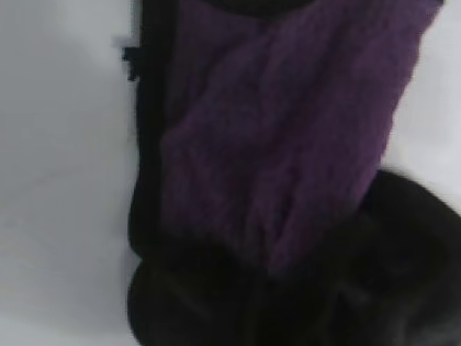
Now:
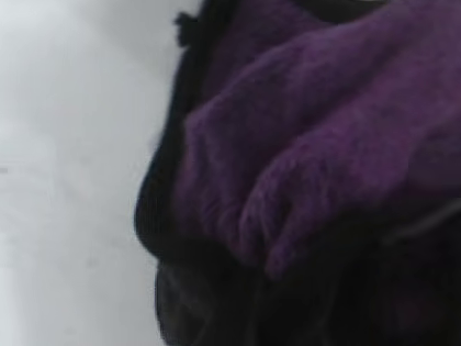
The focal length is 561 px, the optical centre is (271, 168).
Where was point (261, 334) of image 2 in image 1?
on the gripper
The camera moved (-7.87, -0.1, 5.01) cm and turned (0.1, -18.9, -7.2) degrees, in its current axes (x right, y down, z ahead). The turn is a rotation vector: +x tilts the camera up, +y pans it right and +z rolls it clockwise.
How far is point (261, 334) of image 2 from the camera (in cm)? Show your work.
Same point in image 1: it moves with the camera, so can't triangulate
Depth ≈ 9.3 cm
